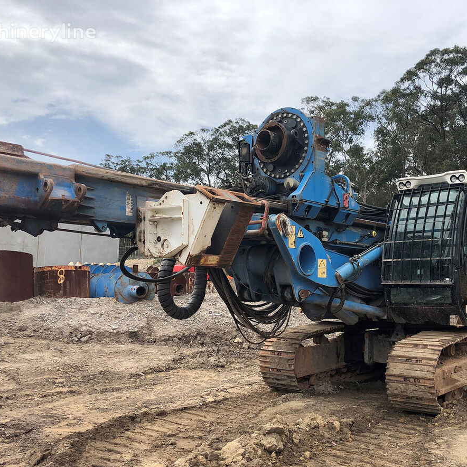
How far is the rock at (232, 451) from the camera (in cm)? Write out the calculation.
Edges: (220, 457), (243, 448)
Actual size ~ 19.9 cm
Size in pixels = sqrt((243 - 220)**2 + (457 - 448)**2) = 25 px
Focal length ~ 530 px
Depth = focal length * actual size / size in pixels = 530 * 19.9 / 25 = 421.9 cm
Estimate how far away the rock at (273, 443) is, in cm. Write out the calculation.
Edges: (260, 443), (282, 443)
Actual size ~ 18.1 cm
Size in pixels = 282 - 260 = 22 px
Depth = focal length * actual size / size in pixels = 530 * 18.1 / 22 = 436.0 cm
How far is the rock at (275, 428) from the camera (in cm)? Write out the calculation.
Edges: (263, 428), (285, 429)
Actual size ~ 18.5 cm
Size in pixels = sqrt((285 - 263)**2 + (429 - 428)**2) = 22 px
Depth = focal length * actual size / size in pixels = 530 * 18.5 / 22 = 445.7 cm
